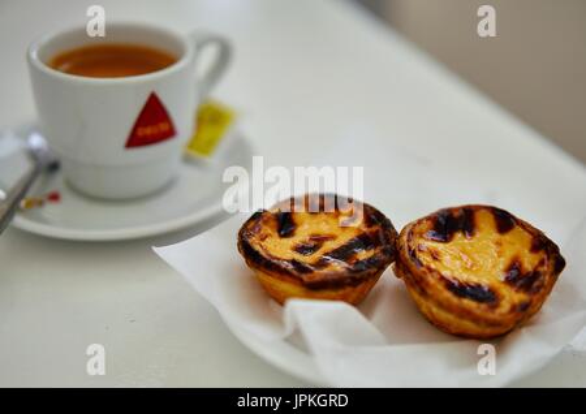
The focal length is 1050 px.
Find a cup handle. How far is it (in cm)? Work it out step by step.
Pixel: (216, 64)
Opposite edges: (206, 95), (211, 34)
Apparent size = sqrt((211 - 206)^2 + (95 - 34)^2) = 61 px
Actual size: about 3.1 cm
Distance = focal length * actual size / apparent size = 1050 * 3.1 / 61 = 53.4 cm
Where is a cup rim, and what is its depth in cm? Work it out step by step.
Pixel: (117, 80)
Opposite edges: (27, 57), (193, 52)
Apparent size = sqrt((193 - 27)^2 + (57 - 52)^2) = 166 px
Actual size: about 7.4 cm
Distance = focal length * actual size / apparent size = 1050 * 7.4 / 166 = 46.8 cm
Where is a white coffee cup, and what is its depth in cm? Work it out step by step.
Pixel: (119, 110)
Opposite edges: (54, 149), (228, 47)
Apparent size = sqrt((228 - 54)^2 + (149 - 47)^2) = 202 px
Actual size: about 9.0 cm
Distance = focal length * actual size / apparent size = 1050 * 9.0 / 202 = 46.8 cm
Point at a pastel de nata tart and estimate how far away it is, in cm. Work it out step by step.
Pixel: (477, 270)
Opposite edges: (396, 259), (556, 279)
Apparent size = sqrt((556 - 396)^2 + (279 - 259)^2) = 161 px
Actual size: about 6.1 cm
Distance = focal length * actual size / apparent size = 1050 * 6.1 / 161 = 39.8 cm
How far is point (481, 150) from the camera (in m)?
0.547
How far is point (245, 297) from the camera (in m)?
0.405
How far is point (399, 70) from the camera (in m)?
0.633
